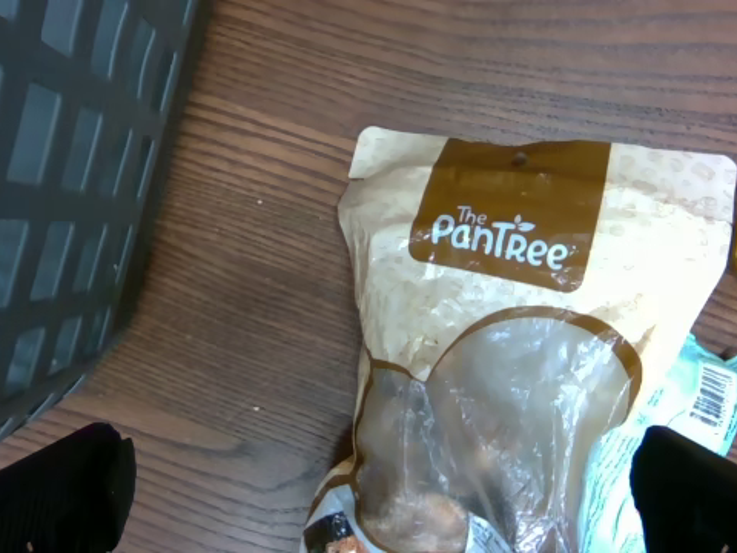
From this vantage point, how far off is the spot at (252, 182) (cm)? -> 25.1cm.
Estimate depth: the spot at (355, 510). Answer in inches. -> 8.9in, roughly.
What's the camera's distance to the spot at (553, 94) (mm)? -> Depth: 239mm.
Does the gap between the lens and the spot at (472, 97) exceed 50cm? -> no
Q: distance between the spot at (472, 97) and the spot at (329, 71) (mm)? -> 71mm
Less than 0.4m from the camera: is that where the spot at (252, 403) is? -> yes
